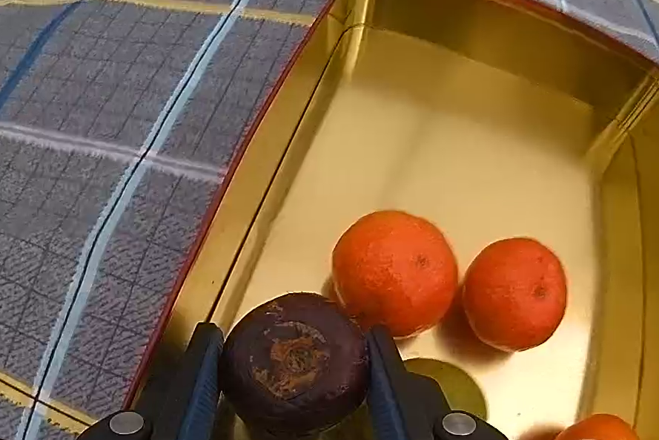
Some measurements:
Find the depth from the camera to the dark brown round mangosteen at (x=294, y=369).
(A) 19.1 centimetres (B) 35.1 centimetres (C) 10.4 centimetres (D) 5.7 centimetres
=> C
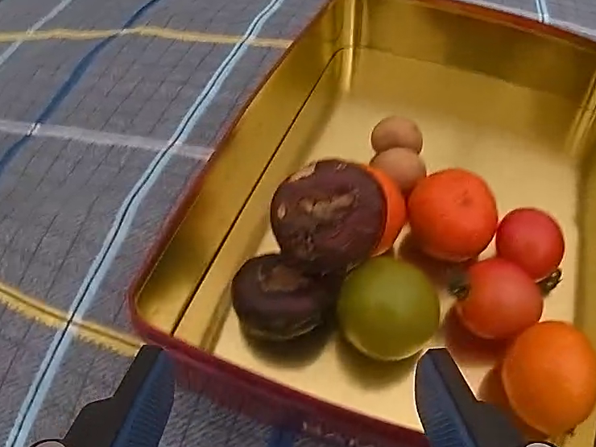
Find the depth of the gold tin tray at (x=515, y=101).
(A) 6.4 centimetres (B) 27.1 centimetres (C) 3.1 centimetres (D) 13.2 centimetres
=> B
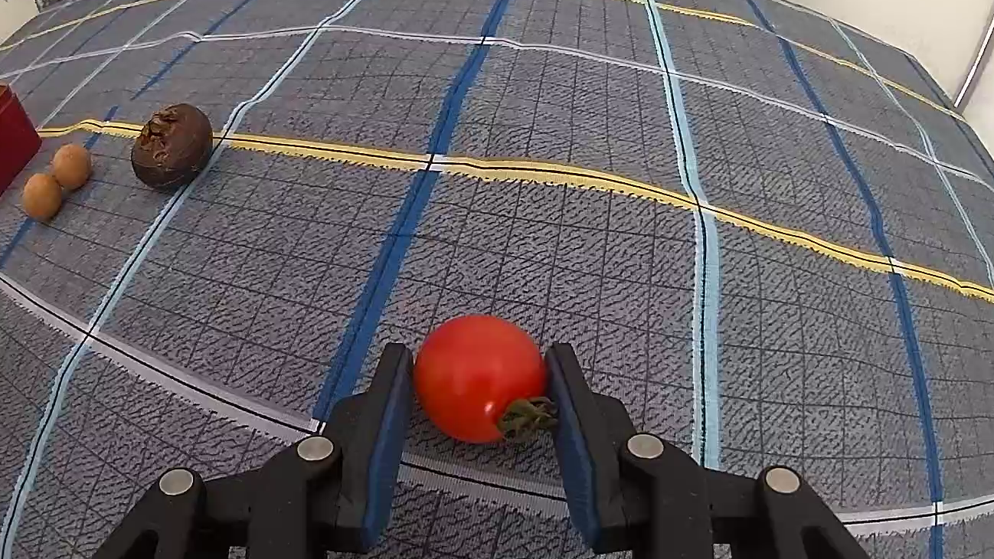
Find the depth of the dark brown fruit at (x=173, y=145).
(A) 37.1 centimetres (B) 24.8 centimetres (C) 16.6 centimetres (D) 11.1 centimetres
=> C
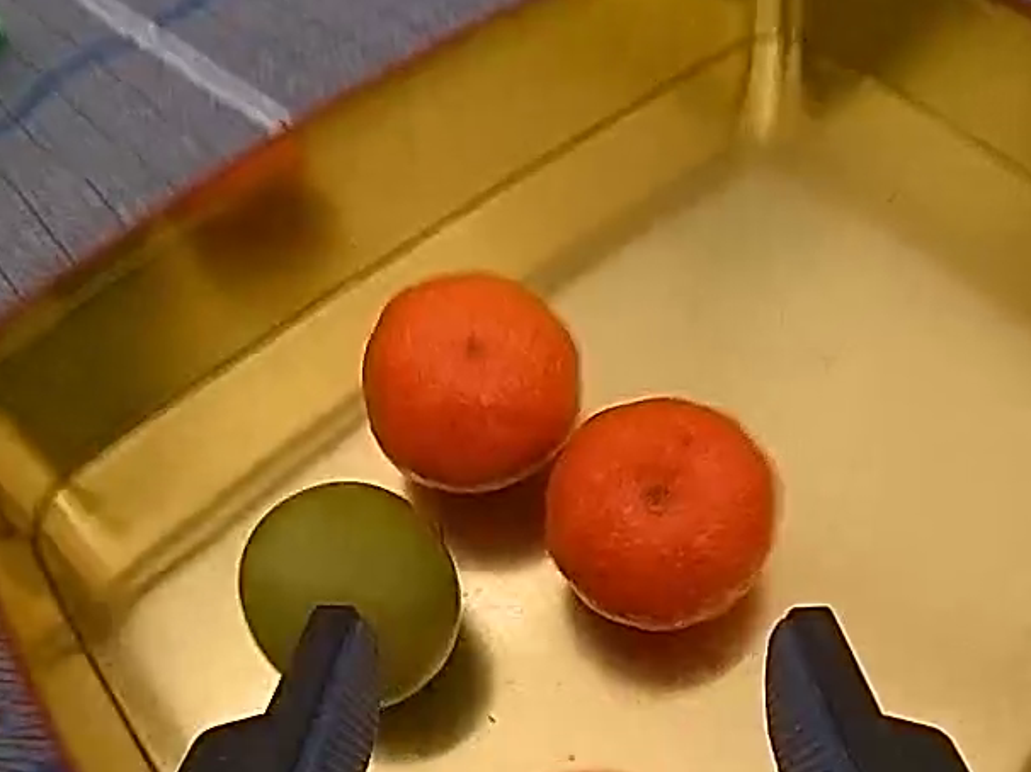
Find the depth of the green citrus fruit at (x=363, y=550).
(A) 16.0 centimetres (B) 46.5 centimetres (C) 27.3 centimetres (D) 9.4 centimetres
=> A
